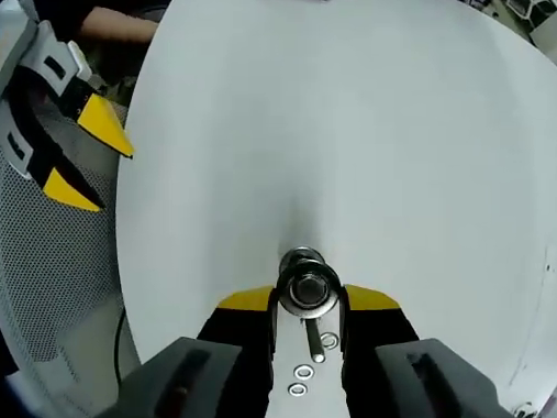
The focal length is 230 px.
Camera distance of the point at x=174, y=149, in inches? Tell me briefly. Measured from the camera, the point at x=174, y=149 is 7.7 in away.
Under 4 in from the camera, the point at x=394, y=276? No
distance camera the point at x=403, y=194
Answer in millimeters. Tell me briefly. In camera coordinates, the point at x=403, y=194 has a depth of 186 mm.
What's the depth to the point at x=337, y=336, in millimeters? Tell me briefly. Seen from the camera, the point at x=337, y=336 lies at a depth of 183 mm.
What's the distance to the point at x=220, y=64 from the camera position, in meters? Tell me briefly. The point at x=220, y=64 sits 0.197 m from the camera.
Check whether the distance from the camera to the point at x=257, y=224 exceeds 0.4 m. No
